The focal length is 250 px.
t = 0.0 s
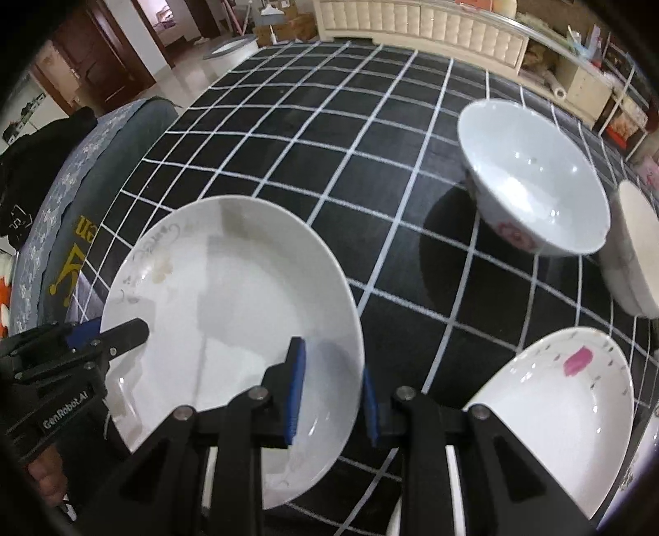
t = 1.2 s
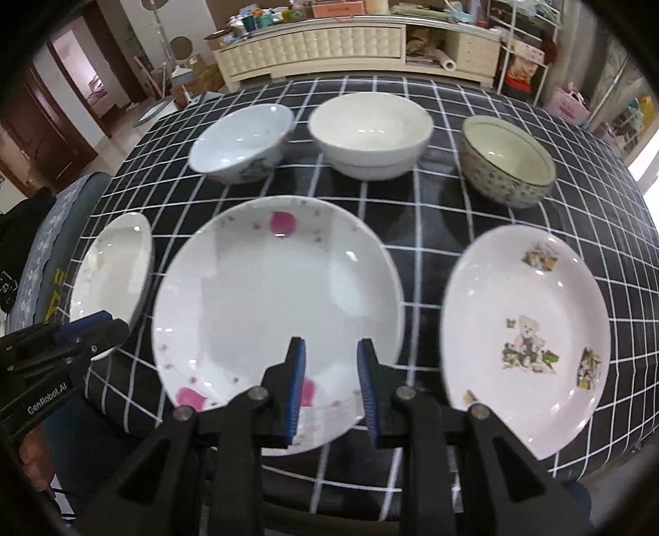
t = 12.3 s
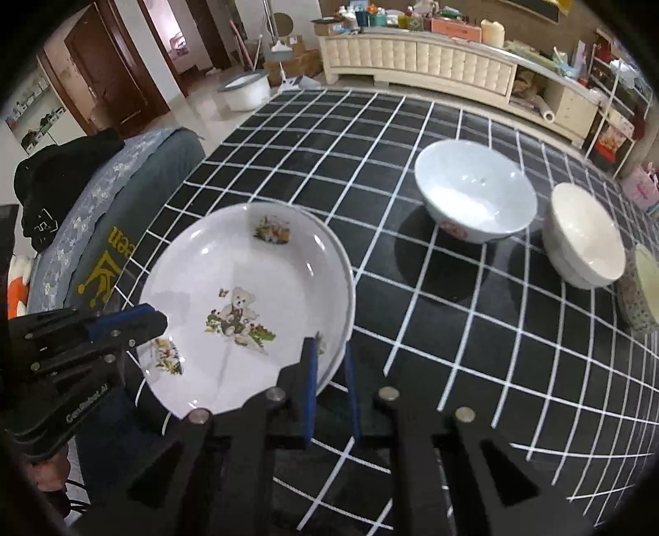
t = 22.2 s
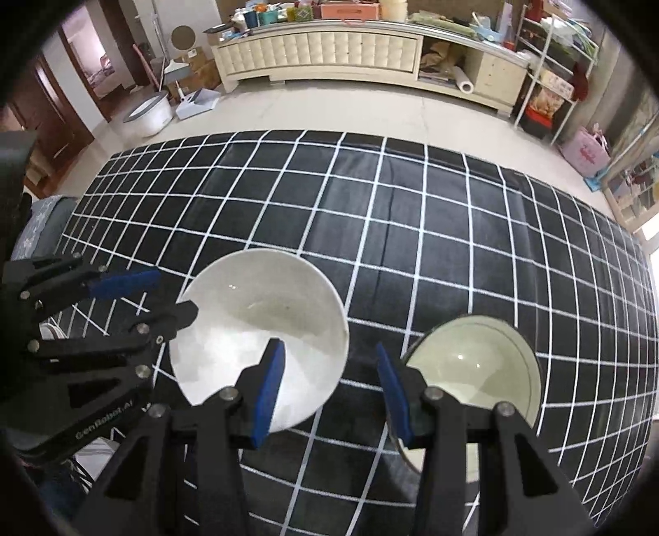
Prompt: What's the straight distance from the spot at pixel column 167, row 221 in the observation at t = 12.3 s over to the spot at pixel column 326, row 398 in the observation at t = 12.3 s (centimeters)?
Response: About 31 centimetres.

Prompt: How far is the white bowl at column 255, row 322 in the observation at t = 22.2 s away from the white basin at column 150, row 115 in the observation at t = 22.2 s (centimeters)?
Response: It's about 161 centimetres.

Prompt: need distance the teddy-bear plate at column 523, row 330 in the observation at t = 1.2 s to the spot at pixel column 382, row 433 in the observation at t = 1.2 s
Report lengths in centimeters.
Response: I get 17 centimetres.

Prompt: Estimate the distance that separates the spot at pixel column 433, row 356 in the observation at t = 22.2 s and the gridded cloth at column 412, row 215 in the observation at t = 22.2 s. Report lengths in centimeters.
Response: 14 centimetres

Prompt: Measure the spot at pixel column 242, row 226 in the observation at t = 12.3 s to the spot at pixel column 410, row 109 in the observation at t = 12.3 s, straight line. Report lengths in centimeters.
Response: The distance is about 33 centimetres.

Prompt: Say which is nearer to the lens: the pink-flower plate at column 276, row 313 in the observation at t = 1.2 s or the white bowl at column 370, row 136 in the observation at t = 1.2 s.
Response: It looks like the pink-flower plate is nearer.

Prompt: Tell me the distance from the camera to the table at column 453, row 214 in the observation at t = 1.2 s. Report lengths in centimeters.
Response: Looks like 21 centimetres.

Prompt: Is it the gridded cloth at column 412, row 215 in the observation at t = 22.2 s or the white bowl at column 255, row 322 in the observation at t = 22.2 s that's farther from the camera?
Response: Looks like the gridded cloth.

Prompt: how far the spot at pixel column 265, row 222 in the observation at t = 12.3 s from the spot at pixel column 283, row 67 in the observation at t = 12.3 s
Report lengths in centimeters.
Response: Straight line: 167 centimetres.

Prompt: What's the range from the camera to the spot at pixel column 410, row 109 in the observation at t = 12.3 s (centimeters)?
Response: Close to 32 centimetres.

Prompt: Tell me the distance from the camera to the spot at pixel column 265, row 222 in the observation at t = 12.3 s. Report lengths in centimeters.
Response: Around 20 centimetres.

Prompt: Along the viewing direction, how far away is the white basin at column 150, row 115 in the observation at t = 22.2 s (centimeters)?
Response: Close to 96 centimetres.

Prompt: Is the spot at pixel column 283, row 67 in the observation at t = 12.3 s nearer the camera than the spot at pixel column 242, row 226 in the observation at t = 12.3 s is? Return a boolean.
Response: false

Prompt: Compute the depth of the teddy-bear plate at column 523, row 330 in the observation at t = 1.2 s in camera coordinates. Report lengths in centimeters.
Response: Approximately 15 centimetres.

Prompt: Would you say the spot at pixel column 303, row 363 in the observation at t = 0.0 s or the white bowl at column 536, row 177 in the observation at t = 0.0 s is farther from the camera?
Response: The white bowl at column 536, row 177 in the observation at t = 0.0 s, it's more distant.

